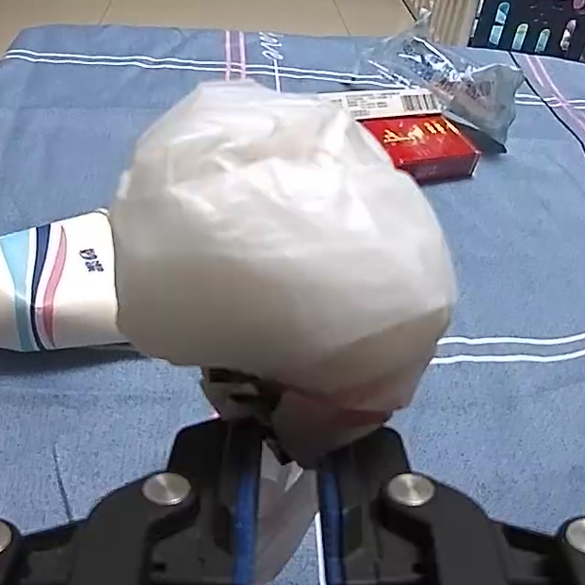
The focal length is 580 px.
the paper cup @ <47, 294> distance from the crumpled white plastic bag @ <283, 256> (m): 0.212
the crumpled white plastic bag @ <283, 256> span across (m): 0.051
